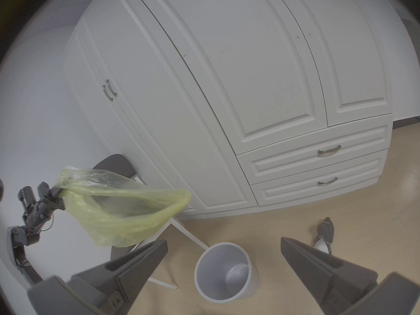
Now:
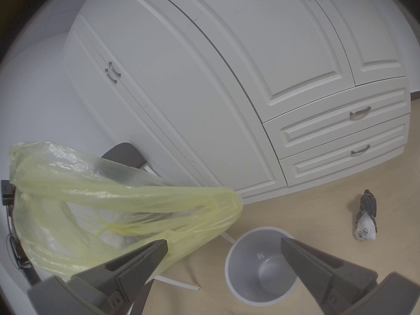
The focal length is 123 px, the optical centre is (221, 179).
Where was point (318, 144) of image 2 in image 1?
[285, 175]
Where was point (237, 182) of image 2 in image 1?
[214, 198]
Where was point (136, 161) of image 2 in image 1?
[128, 172]
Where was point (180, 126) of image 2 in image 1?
[167, 149]
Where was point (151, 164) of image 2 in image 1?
[140, 176]
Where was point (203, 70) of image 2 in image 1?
[188, 106]
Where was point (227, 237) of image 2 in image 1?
[200, 244]
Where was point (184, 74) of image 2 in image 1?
[172, 107]
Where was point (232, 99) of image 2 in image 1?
[211, 134]
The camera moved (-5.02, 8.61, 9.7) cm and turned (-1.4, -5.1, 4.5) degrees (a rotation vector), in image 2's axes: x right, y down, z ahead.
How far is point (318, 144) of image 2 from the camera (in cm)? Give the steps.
In image 1: (285, 175)
Lens distortion: too large to triangulate
Depth by eye ≈ 41.2 cm
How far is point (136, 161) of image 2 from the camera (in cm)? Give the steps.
In image 1: (128, 172)
Lens distortion: too large to triangulate
Depth by eye ≈ 61.6 cm
